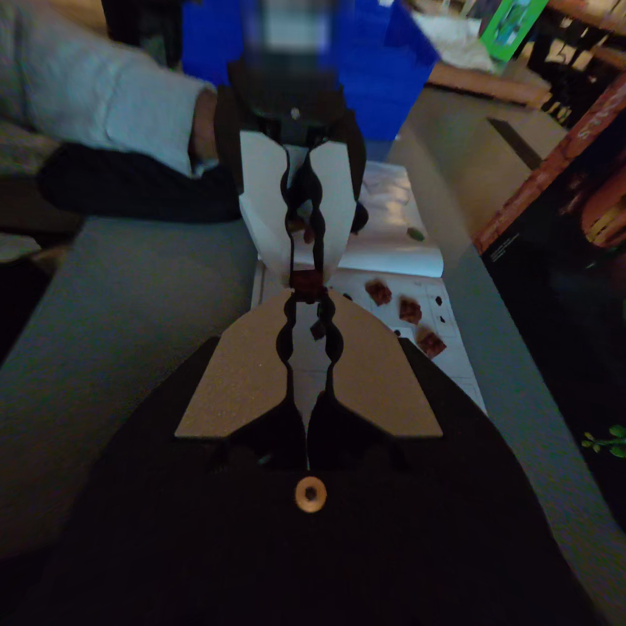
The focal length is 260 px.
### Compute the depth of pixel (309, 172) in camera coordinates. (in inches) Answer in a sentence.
The camera sees pixel (309, 172) at a depth of 6.3 in.

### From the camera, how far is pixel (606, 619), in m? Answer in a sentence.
In camera coordinates, pixel (606, 619) has a depth of 0.140 m.

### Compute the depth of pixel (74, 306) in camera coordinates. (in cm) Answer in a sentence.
Pixel (74, 306) sits 18.1 cm from the camera.

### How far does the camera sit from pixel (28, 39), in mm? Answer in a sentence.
From where the picture was taken, pixel (28, 39) is about 185 mm away.

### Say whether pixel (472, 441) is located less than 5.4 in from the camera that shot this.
Yes.

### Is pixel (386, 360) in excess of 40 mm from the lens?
Yes.

